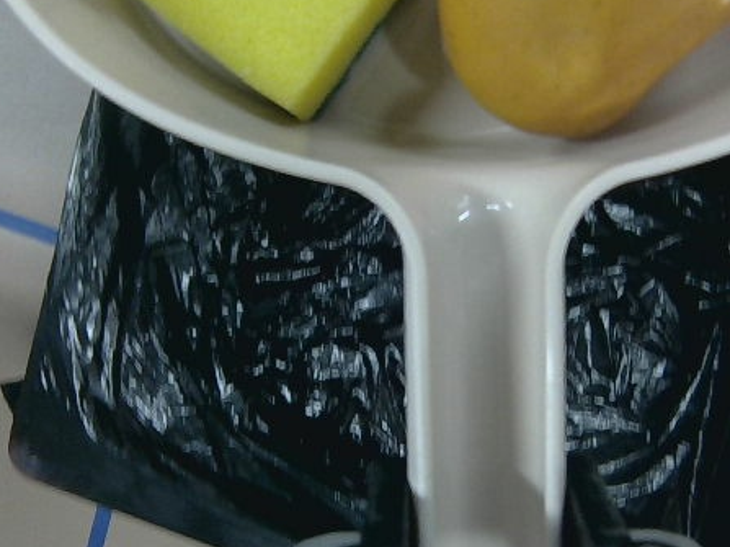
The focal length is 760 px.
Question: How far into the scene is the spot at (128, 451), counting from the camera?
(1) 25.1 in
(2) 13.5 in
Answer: (2)

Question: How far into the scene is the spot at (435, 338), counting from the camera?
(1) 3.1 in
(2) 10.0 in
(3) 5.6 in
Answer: (3)

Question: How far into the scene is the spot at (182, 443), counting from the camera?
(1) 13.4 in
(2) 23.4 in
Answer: (1)

